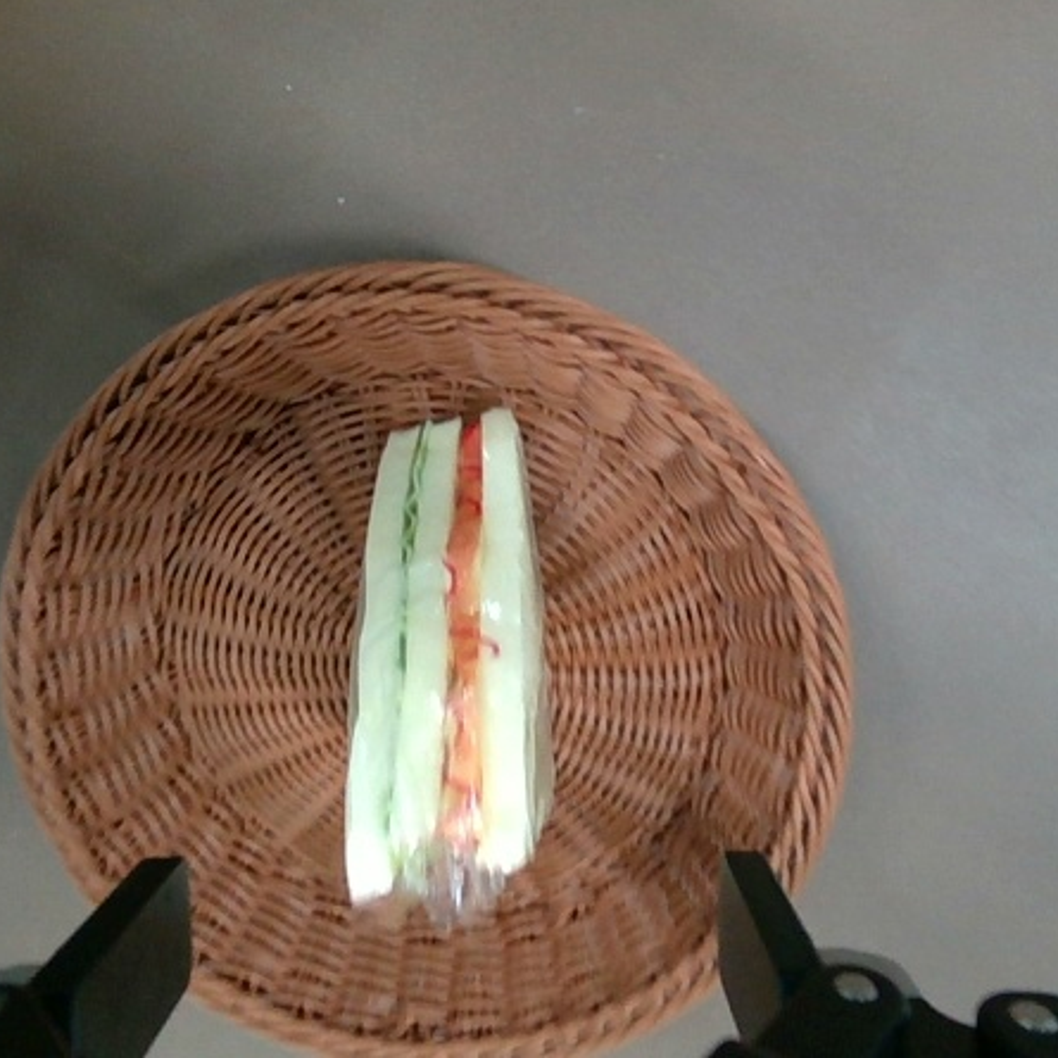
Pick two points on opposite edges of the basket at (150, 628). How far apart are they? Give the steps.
True size: about 28.8 cm
Edge pixels: (1, 659), (849, 659)
Size in pixels = 849 - 1 = 848 px
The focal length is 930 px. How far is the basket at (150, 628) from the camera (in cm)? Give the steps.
Depth = focal length * true size / size in pixels = 930 * 28.8 / 848 = 31.6 cm
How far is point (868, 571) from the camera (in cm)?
34.8
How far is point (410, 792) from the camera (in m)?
0.24
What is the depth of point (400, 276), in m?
0.28
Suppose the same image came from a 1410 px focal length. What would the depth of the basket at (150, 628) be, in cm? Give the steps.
Depth = focal length * true size / size in pixels = 1410 * 28.8 / 848 = 47.9 cm
